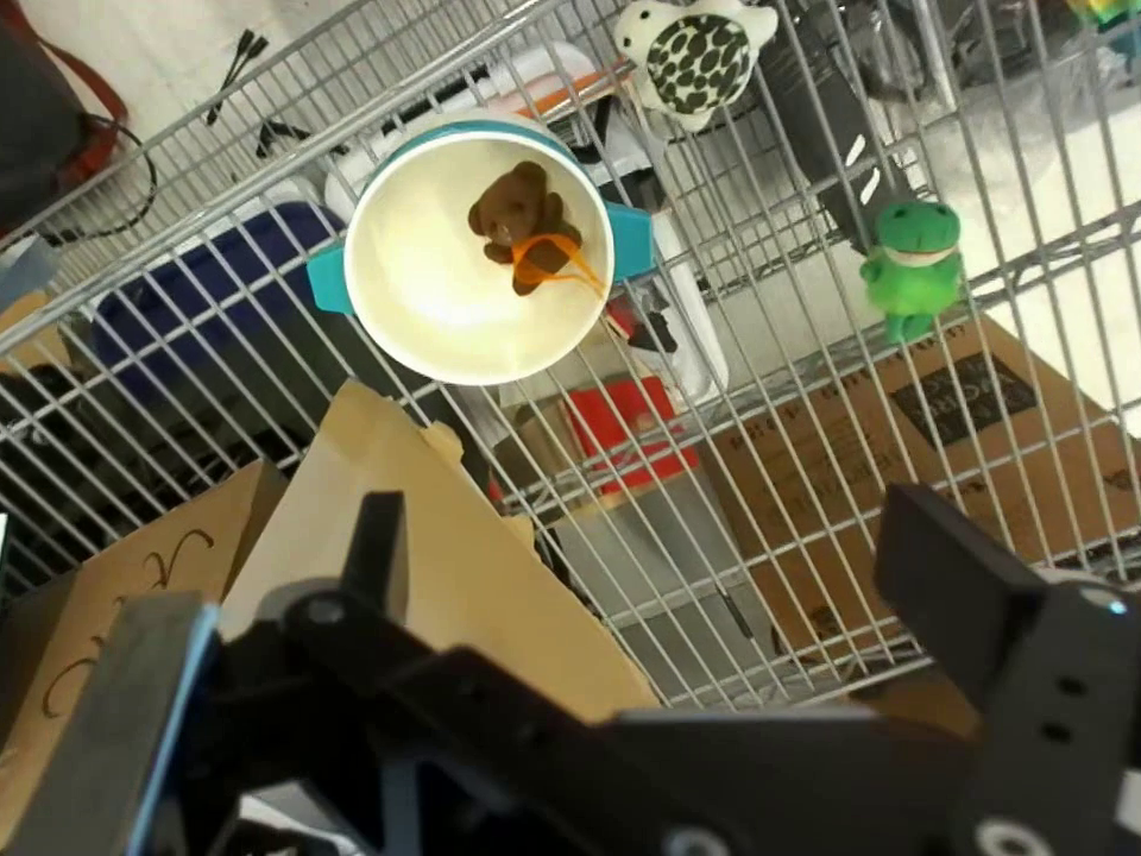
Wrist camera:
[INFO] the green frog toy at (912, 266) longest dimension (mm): 72
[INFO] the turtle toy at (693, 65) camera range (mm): 383
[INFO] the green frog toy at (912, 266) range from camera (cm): 42.9
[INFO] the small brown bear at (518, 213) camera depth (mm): 415
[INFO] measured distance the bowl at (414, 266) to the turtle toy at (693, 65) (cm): 15.8
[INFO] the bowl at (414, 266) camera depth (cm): 43.6
